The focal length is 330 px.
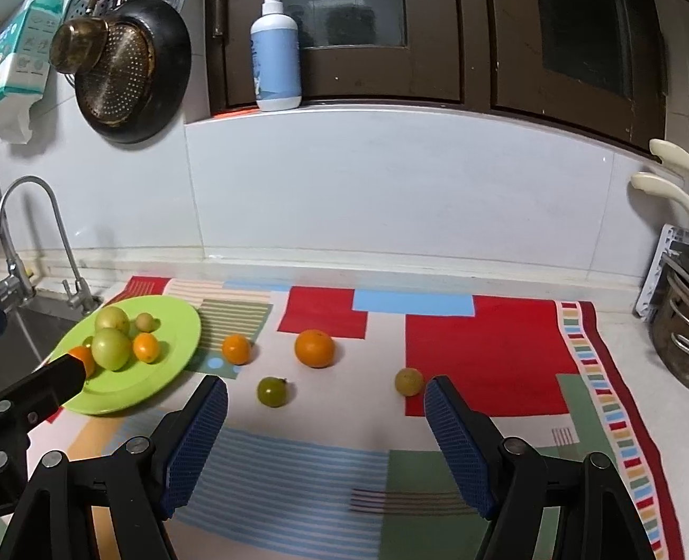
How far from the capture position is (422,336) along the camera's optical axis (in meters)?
0.370

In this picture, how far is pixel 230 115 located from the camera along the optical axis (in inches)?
14.96

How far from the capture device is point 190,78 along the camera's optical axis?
35.4 cm

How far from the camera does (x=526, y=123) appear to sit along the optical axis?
34.4 cm

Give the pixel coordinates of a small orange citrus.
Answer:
(236,348)

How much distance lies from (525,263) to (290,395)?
35.4 centimetres

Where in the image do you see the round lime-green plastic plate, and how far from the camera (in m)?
(173, 353), 0.324 m

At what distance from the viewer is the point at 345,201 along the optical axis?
40.5cm

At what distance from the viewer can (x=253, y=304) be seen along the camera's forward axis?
0.424 meters

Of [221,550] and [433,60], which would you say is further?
[433,60]

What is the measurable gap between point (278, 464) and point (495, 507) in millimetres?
217

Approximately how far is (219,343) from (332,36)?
43.7cm

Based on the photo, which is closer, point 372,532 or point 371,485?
point 372,532

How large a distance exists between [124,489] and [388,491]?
0.212 m

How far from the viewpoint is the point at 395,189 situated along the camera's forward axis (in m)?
0.389

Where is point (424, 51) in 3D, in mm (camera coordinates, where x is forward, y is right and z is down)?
(351, 112, -307)

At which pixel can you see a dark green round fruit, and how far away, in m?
[273,390], 0.276 m

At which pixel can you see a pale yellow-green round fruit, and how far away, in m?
[407, 381], 0.286 m

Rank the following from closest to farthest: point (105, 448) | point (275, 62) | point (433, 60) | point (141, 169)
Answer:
point (105, 448) → point (275, 62) → point (433, 60) → point (141, 169)

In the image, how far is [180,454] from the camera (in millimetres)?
69

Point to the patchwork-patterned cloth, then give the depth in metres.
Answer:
(479, 348), 0.344 metres

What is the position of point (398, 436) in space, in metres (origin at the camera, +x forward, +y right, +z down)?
(0.254, 0.048, 0.134)

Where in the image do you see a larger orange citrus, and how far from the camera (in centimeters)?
[315,348], 31.7 centimeters
